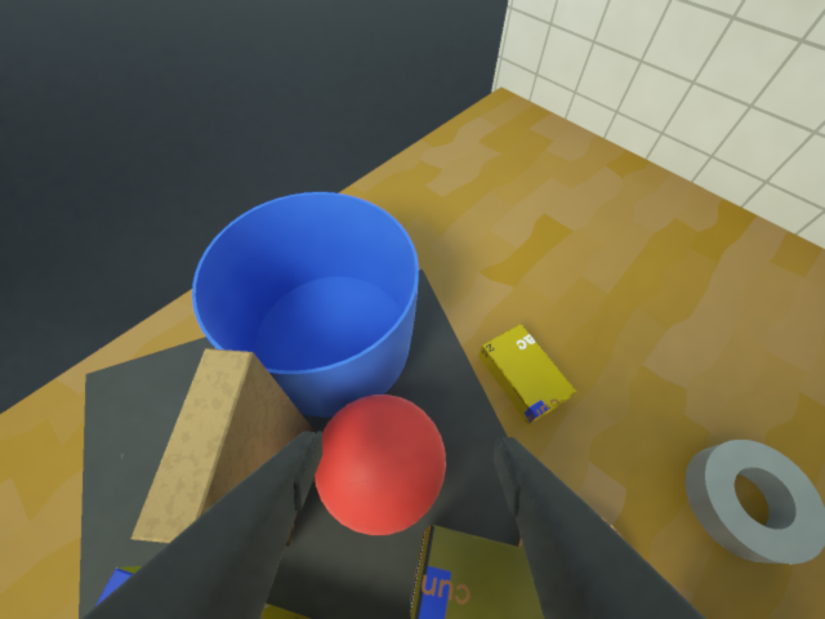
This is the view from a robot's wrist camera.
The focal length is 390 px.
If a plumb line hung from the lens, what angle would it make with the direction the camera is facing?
About 31°.
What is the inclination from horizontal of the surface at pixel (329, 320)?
About 0°.
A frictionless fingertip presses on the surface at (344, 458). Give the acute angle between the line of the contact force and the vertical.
About 26°.
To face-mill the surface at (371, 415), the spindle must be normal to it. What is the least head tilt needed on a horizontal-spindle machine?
About 62°.
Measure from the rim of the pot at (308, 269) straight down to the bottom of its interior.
About 8 centimetres.
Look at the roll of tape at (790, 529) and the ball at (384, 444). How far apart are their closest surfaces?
About 15 centimetres.
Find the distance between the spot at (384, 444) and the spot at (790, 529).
About 23 centimetres.
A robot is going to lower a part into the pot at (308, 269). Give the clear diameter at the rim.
About 12 centimetres.
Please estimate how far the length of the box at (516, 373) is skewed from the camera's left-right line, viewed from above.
About 60°.
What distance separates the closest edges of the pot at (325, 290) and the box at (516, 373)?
About 5 centimetres.
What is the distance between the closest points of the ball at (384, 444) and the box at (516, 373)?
About 6 centimetres.
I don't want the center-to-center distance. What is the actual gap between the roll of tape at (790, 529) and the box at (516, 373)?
About 8 centimetres.
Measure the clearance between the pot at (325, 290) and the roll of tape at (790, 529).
About 19 centimetres.
